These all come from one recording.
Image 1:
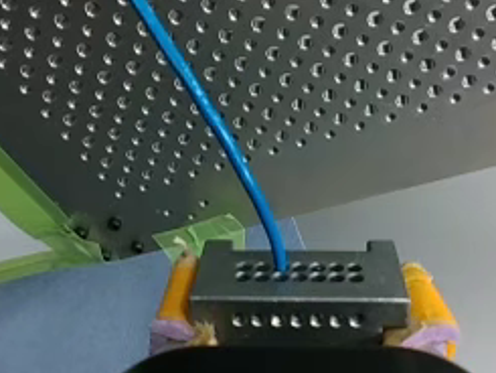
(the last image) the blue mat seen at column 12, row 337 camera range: 26in
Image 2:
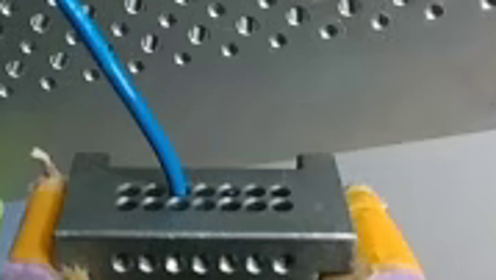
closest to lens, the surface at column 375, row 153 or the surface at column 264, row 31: the surface at column 264, row 31
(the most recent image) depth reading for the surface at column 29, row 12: 13in
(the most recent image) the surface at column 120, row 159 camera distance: 15in
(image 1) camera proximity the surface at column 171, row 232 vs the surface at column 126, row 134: the surface at column 126, row 134
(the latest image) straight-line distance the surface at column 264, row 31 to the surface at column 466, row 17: 3in
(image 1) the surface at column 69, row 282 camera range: 25in
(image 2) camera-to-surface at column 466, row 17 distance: 13in
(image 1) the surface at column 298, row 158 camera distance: 16in
